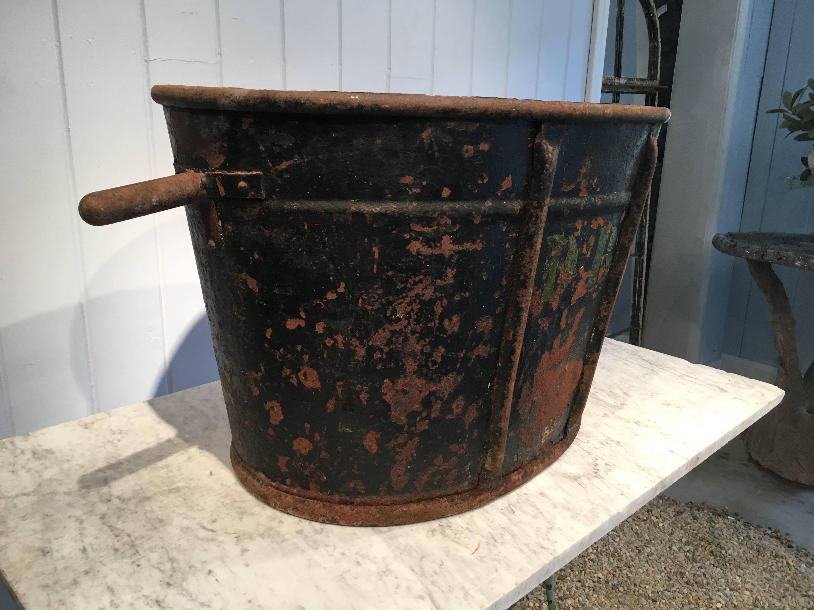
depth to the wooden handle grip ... 711 mm
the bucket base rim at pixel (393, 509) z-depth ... 863 mm
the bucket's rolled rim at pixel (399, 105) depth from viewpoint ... 693 mm
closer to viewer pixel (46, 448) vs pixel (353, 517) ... Pixel (353, 517)
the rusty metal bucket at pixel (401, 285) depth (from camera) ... 766 mm
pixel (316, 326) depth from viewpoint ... 787 mm
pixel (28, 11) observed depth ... 1025 mm
